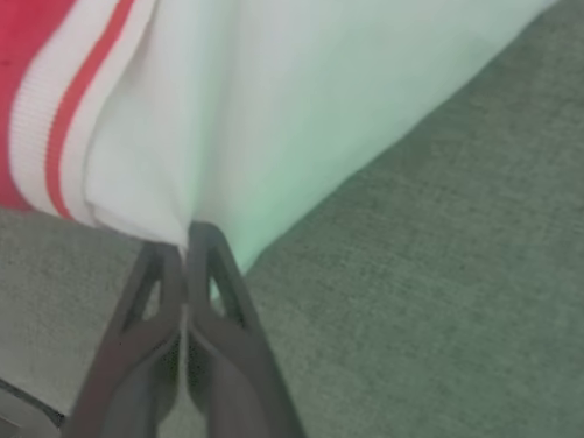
Input: camera to pixel <6, 435> distance pls
[A] 37 cm
[B] 66 cm
Output: A
Input: Need depth of pixel <443, 128> from the camera.
[A] 6 cm
[B] 2 cm
[C] 3 cm
[D] 13 cm
Output: D
Input: Kindly provide the distance between pixel <314, 287> and pixel <462, 165>.
[A] 4 cm
[B] 2 cm
[C] 3 cm
Output: A
Input: depth of pixel <492, 147>
[A] 23 cm
[B] 13 cm
Output: B
Input: Pixel <365, 183> — depth?
[A] 14 cm
[B] 7 cm
[C] 10 cm
Output: A
Input: What's the length of the vector from pixel <488, 214> to pixel <443, 128>?
[A] 2 cm
[B] 1 cm
Output: A
Input: Can you measure pixel <365, 183> to pixel <492, 147>? A rough figure will do.
Output: 3 cm
